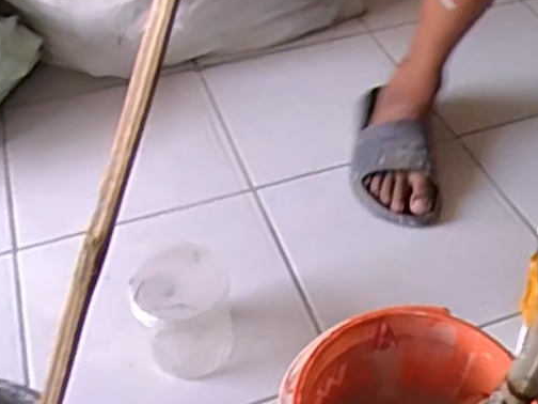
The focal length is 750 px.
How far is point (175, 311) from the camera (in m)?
0.722
